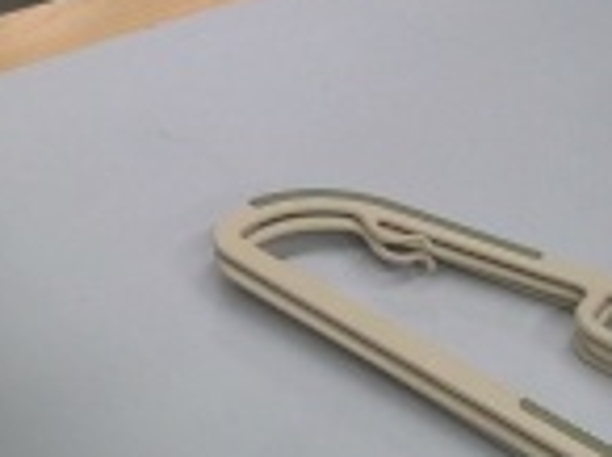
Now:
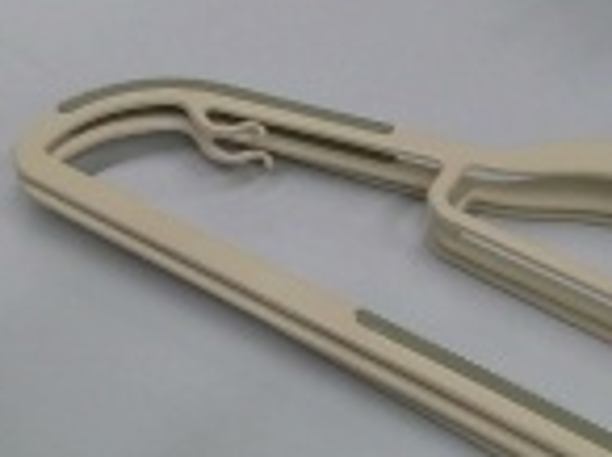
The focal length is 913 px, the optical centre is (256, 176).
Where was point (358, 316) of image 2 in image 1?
[523, 404]
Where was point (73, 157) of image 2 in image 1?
[263, 243]
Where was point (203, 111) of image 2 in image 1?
[375, 220]
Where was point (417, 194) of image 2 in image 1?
[565, 305]
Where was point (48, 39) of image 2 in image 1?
[227, 142]
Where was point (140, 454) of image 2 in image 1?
out of view
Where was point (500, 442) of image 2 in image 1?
out of view
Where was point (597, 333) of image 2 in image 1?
out of view
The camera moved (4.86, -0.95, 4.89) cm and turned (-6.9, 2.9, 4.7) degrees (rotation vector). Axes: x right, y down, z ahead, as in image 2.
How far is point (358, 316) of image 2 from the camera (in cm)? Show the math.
Match in image 1: (523, 404)
Lens distortion: small
With the camera's turn undone = (523, 404) rotated by (6.9, -2.9, -4.7) degrees = (481, 268)
Shift in x = 481 - 358 = 123 px
Pixels from centre = 481 - 256 = 225 px
Depth = (focal length * move right - pixels from centre * move ahead) / shift = (913 * 4.86 - 225 * 4.89) / 123 = (4437.18 - 1100.25) / 123 = 3336.93 / 123 = 27.1 cm
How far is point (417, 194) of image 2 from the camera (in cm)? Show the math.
Match in image 1: (565, 305)
Lens distortion: small
With the camera's turn undone = (565, 305) rotated by (6.9, -2.9, -4.7) degrees = (517, 170)
Shift in x = 517 - 417 = 100 px
Pixels from centre = 517 - 256 = 261 px
Depth = (focal length * move right - pixels from centre * move ahead) / shift = (913 * 4.86 - 261 * 4.89) / 100 = (4437.18 - 1276.29) / 100 = 3160.89 / 100 = 31.6 cm
